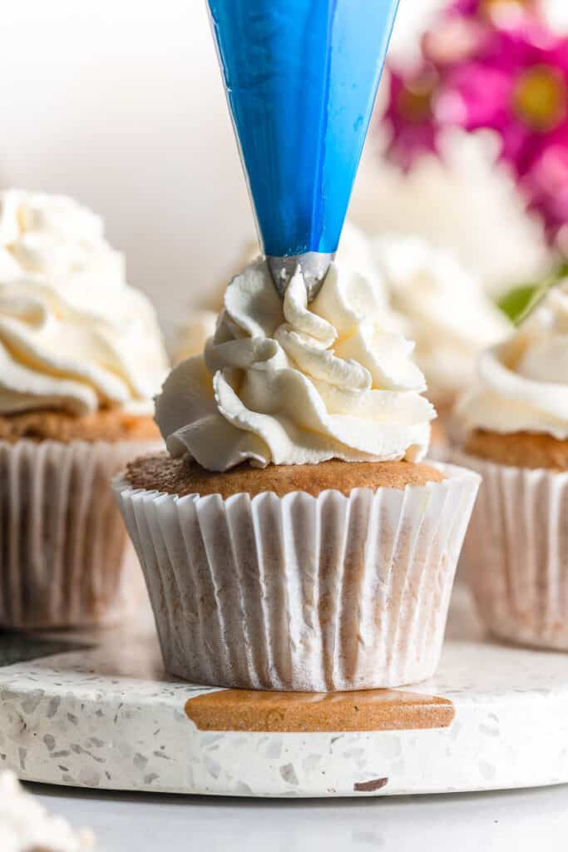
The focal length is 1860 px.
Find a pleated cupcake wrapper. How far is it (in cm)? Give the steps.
Pixel: (302, 581)
Opposite edges: (148, 586), (452, 578)
Size in the image = sqrt((452 - 148)^2 + (586 - 578)^2) = 304 px
Physical size: about 5.8 cm
Depth = focal length * physical size / size in the image = 1860 * 5.8 / 304 = 35.5 cm
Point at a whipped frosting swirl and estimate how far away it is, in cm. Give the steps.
Pixel: (296, 379)
Opposite edges: (158, 397), (419, 371)
Size in the image = sqrt((419 - 158)^2 + (397 - 371)^2) = 262 px
Physical size: about 5.1 cm
Depth = focal length * physical size / size in the image = 1860 * 5.1 / 262 = 36.2 cm
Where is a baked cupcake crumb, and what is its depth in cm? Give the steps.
Pixel: (274, 476)
Opposite edges: (126, 476), (442, 476)
Size in the image = 442 - 126 = 316 px
Physical size: about 6.0 cm
Depth = focal length * physical size / size in the image = 1860 * 6.0 / 316 = 35.3 cm
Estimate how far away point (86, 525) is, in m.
0.427
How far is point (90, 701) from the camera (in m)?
0.342
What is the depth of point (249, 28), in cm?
34.7
